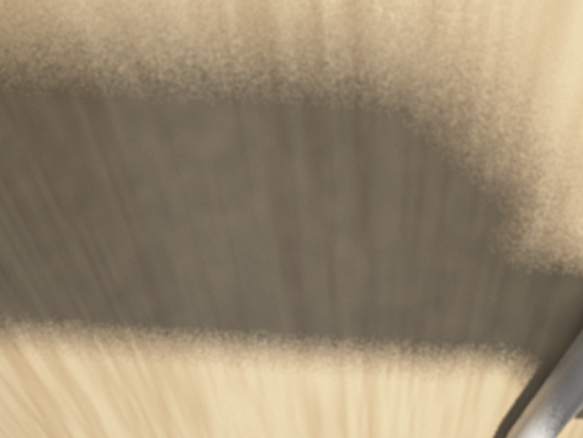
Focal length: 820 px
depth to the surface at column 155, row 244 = 12 cm.
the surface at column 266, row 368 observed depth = 14 cm.
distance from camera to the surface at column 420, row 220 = 11 cm.
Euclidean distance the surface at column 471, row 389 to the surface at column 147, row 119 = 8 cm.
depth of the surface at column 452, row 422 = 15 cm.
